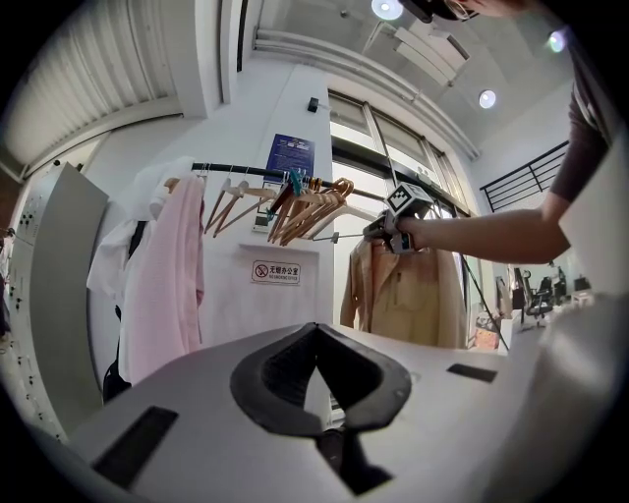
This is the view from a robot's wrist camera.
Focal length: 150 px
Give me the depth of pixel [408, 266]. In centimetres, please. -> 46.2 centimetres
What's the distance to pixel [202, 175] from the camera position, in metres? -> 0.421 metres
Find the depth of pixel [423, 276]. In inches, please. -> 16.2 inches
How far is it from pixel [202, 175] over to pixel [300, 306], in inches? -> 28.3 inches
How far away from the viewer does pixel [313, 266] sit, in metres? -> 0.801 metres
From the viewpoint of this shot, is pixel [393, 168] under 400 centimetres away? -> Yes
